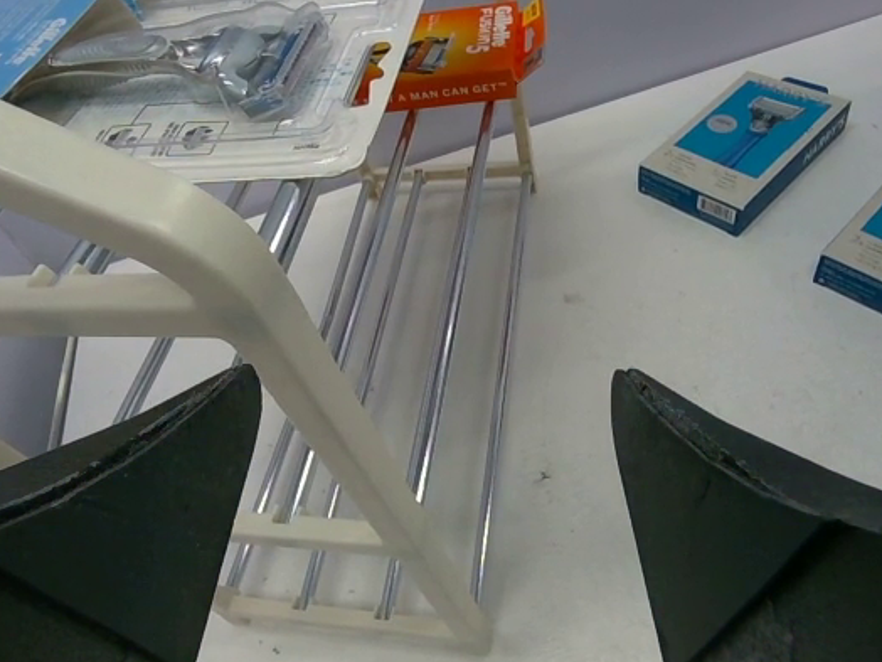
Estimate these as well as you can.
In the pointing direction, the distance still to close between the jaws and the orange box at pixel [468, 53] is 36.0 cm.
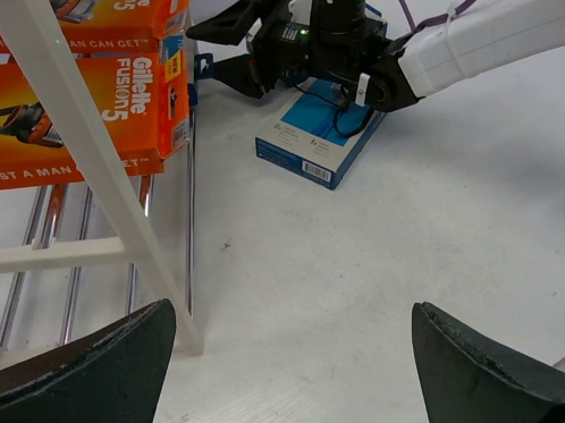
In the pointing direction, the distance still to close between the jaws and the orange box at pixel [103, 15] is 29.3 cm.
